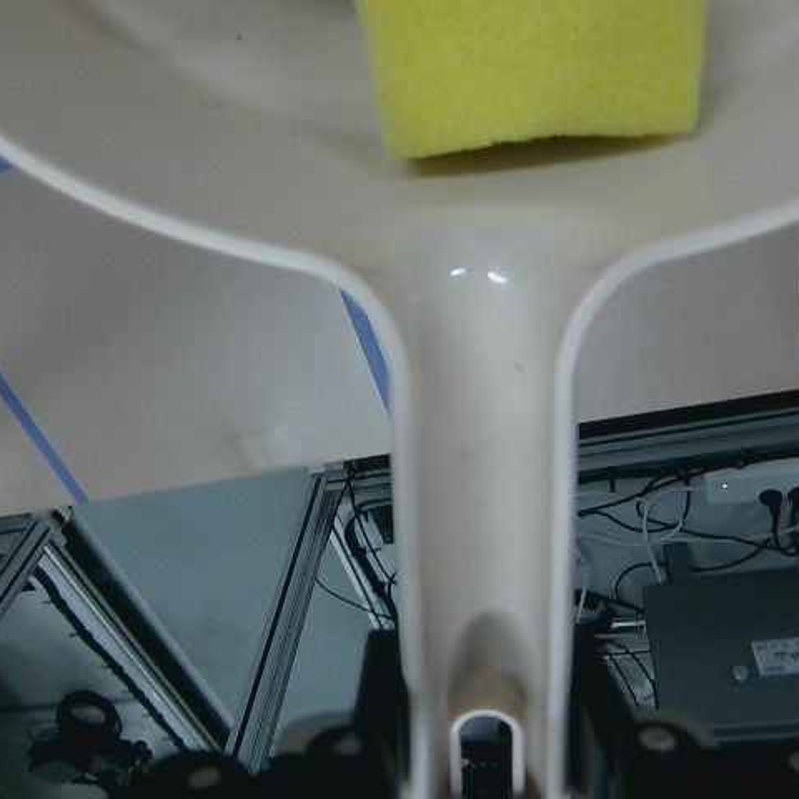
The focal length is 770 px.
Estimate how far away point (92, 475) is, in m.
0.523
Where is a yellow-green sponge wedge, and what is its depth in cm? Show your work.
Position in the image: (471, 74)
Edges: (373, 79), (699, 79)
Apparent span = 699 − 373 = 326 px
True span ≈ 6.9 cm
Distance = focal length × true span / apparent span = 770 × 6.9 / 326 = 16.3 cm
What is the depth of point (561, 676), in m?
0.136
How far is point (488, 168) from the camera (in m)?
0.171
